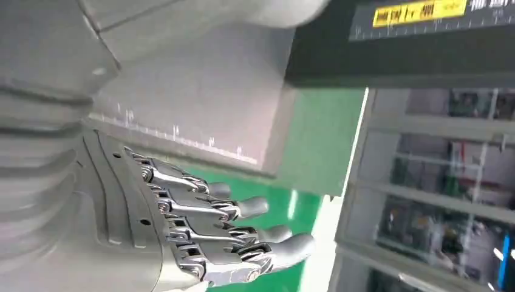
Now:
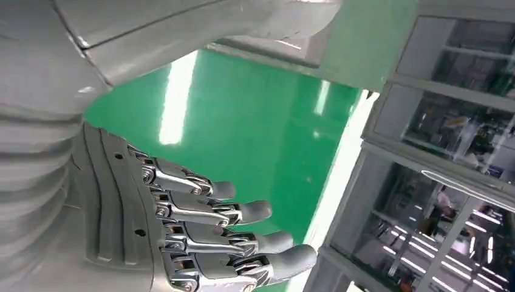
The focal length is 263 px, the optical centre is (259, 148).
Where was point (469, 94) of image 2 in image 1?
[426, 196]
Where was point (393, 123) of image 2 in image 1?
[363, 225]
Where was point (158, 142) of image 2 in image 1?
hidden
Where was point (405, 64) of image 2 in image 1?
[365, 169]
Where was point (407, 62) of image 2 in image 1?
[366, 167]
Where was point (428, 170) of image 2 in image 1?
[407, 274]
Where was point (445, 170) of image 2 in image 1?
[424, 274]
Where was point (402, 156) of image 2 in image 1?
[378, 260]
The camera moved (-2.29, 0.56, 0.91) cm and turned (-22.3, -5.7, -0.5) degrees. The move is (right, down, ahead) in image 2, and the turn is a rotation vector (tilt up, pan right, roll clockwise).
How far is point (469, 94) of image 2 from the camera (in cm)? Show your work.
Same point in image 1: (426, 196)
Lens distortion: small
With the camera's turn undone = (426, 196) rotated by (22.3, 5.7, 0.5) degrees = (466, 94)
Parallax in x = 466 - 469 = -3 px, too small to triangulate
Depth ~ 216.2 cm
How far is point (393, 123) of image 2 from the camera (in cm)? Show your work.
Same point in image 1: (363, 225)
Lens distortion: small
With the camera's turn undone = (363, 225) rotated by (22.3, 5.7, 0.5) degrees = (390, 122)
Parallax in x = 390 - 393 = -3 px, too small to triangulate
Depth ~ 262.4 cm
